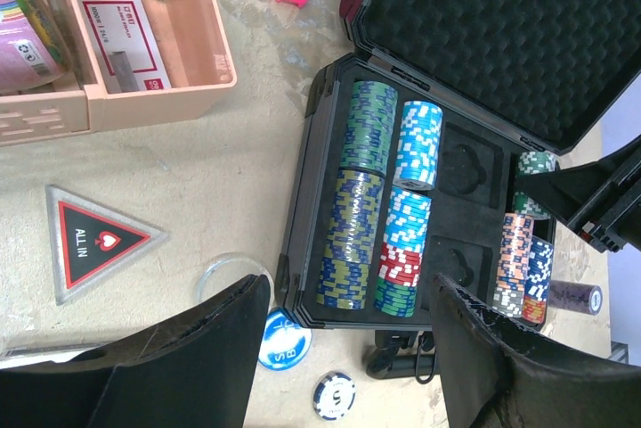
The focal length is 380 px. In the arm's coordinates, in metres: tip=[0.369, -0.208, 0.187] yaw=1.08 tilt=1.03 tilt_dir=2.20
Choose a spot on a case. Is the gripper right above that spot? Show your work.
Case: at (523, 64)
Spot straight below the gripper: (223, 259)
Offset right in the picture ≈ 0.266 m
Offset up in the picture ≈ 0.191 m
Picture right, in the arm's axes = (cos(yaw), sin(yaw)) = (cos(1.08), sin(1.08)) = (0.471, 0.882)
Picture up, in the arm's axes = (-sin(yaw), cos(yaw)) = (-0.882, 0.471)
Move = offset right × picture right + offset up × picture up = 0.266 × (0.471, 0.882) + 0.191 × (-0.882, 0.471) = (-0.043, 0.325) m
Goal = tip + move = (0.369, -0.208) + (-0.043, 0.325) = (0.326, 0.117) m
Length of the move = √((-0.043)² + 0.325²) = 0.328 m
Lined up (within 0.02 m)? 0.328 ≥ 0.02, so no
